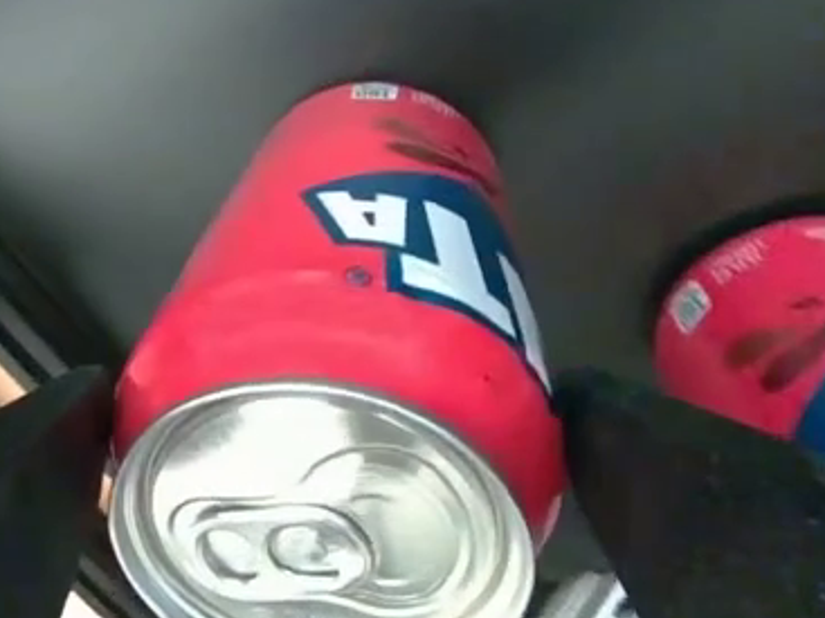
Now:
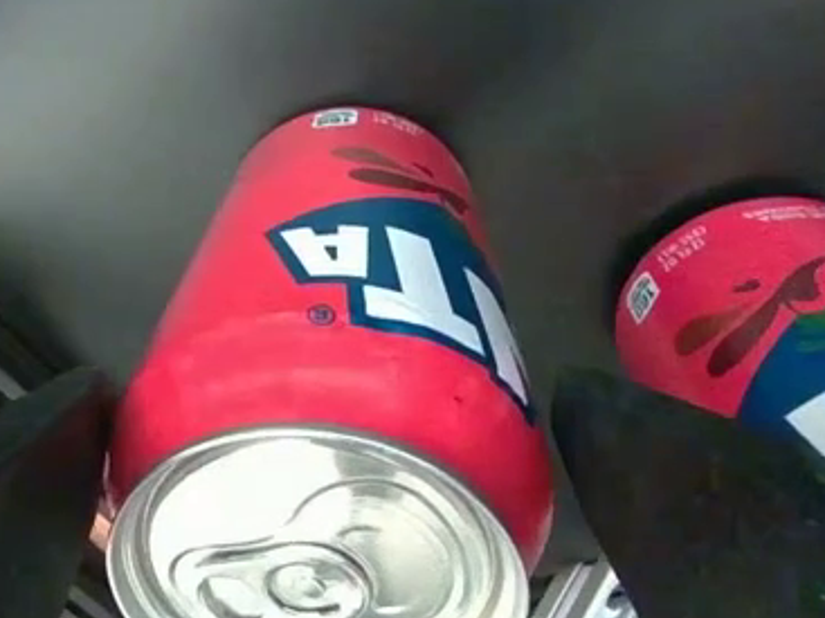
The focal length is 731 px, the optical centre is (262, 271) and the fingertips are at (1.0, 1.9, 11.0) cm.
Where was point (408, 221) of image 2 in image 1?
[444, 198]
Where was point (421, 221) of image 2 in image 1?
[457, 200]
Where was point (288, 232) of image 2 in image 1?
[325, 194]
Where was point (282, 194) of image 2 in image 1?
[318, 157]
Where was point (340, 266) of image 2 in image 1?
[378, 232]
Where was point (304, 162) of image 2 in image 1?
[342, 130]
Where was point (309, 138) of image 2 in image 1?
[347, 107]
